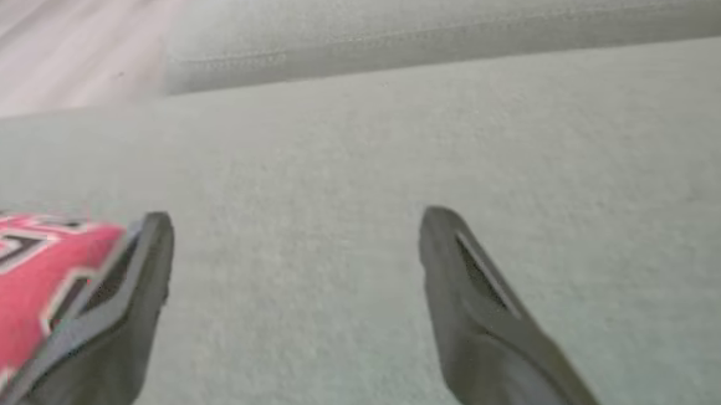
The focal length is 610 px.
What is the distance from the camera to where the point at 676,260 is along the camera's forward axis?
0.210 m

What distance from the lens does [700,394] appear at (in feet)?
0.566

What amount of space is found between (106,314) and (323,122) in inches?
9.58

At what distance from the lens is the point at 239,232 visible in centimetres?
24.3

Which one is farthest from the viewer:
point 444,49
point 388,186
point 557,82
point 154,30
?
point 154,30

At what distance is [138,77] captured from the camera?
133.8 cm

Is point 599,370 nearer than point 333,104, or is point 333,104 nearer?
point 599,370

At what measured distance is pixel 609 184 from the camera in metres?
0.243

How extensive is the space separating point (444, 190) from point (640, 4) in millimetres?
341

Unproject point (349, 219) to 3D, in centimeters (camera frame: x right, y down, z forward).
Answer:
(-0.4, 0.7, 24.2)

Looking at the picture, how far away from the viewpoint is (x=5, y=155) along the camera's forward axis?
339mm

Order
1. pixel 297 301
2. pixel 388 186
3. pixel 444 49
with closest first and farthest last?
pixel 297 301 → pixel 388 186 → pixel 444 49

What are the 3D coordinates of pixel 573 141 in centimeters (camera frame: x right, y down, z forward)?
(9.0, -2.6, 27.3)

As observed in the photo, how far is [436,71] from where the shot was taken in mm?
370

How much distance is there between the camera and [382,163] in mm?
272

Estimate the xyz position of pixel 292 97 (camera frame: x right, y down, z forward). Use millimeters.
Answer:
(-40, -62, 361)

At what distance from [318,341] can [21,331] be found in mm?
90

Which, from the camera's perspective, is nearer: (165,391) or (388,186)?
(165,391)

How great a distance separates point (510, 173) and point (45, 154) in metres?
0.252

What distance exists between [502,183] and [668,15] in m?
0.331

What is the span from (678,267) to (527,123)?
10.4cm

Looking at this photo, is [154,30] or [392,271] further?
[154,30]

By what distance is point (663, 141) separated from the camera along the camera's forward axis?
0.266 m
